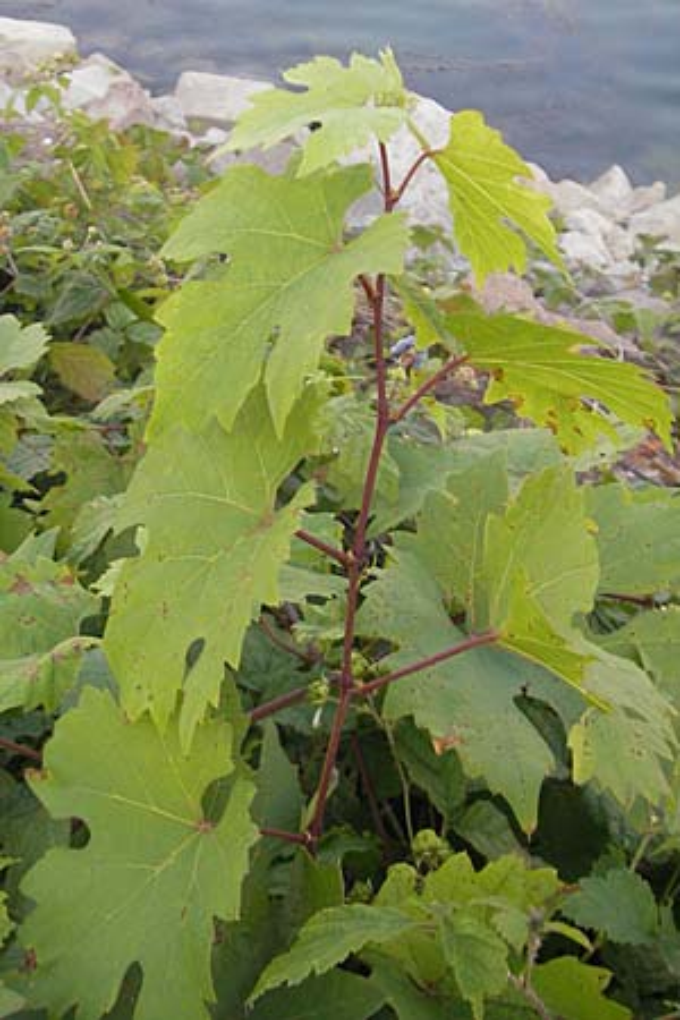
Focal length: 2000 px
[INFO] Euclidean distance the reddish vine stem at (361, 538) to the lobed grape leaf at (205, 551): 0.1 m
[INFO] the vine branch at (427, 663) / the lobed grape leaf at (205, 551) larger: the lobed grape leaf
